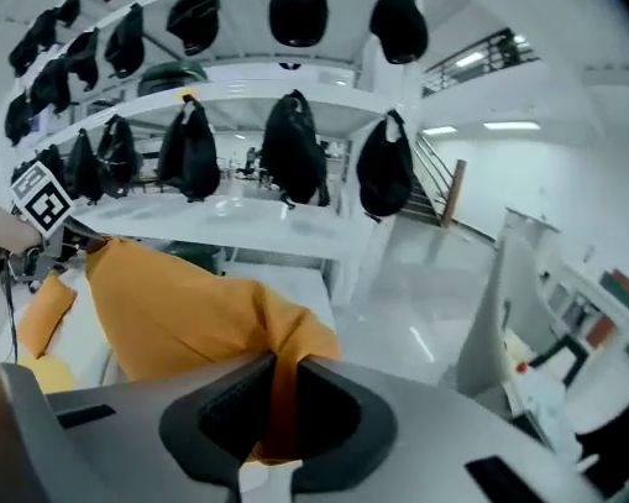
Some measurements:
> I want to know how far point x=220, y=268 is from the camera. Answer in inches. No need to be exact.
37 inches.
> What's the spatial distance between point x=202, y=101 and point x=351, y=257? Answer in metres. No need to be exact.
0.59 metres.
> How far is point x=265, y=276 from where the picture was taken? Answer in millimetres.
1101 millimetres.
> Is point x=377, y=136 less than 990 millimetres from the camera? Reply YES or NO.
YES.
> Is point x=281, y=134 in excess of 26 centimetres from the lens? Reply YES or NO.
YES.
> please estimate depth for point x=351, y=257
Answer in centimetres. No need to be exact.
57 centimetres.
